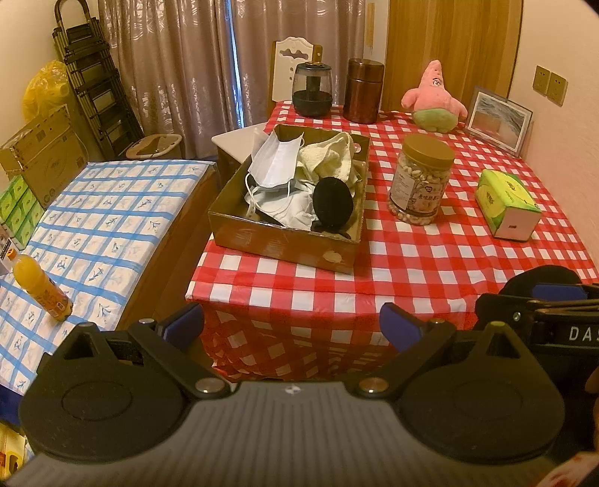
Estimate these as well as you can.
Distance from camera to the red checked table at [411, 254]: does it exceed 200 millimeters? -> Yes.
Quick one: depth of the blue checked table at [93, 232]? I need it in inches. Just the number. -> 33.5
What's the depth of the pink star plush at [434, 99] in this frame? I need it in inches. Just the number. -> 27.0
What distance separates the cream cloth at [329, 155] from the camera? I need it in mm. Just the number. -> 448
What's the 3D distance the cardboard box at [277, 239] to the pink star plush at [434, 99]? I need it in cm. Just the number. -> 68.3
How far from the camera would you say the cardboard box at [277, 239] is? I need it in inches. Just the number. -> 14.8
